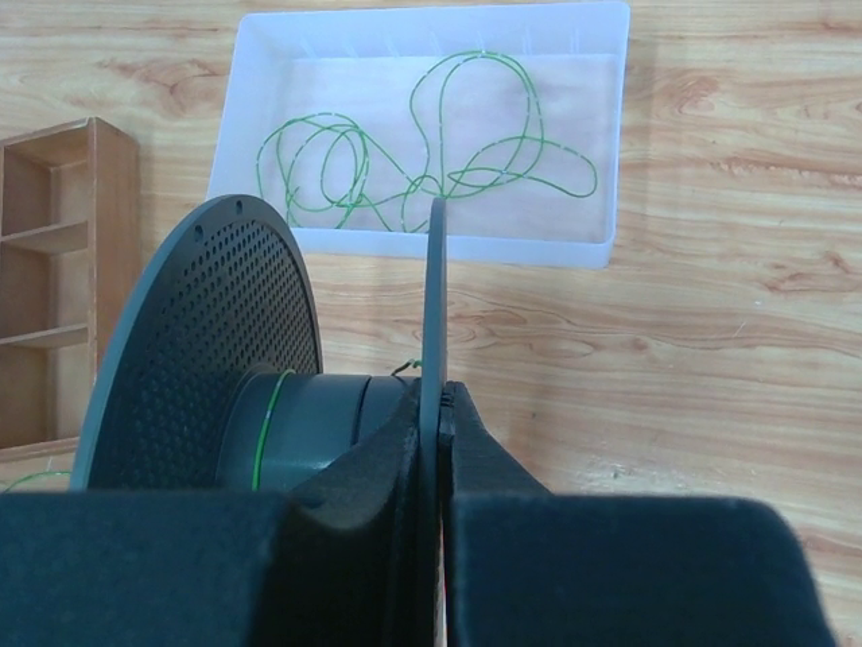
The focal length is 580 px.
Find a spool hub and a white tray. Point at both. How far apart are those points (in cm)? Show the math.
Spool hub: pixel (329, 432), depth: about 16.5 cm
White tray: pixel (288, 34), depth: about 45.9 cm
Difference across the image: about 27.8 cm
Depth difference = 45.9 - 16.5 = 29.4 cm
Distance = sqrt(difference across the image^2 + depth difference^2) = sqrt(27.8^2 + 29.4^2) = 40.5 cm
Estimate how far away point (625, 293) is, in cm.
40.7
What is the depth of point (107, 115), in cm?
52.2
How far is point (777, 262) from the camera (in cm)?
39.1
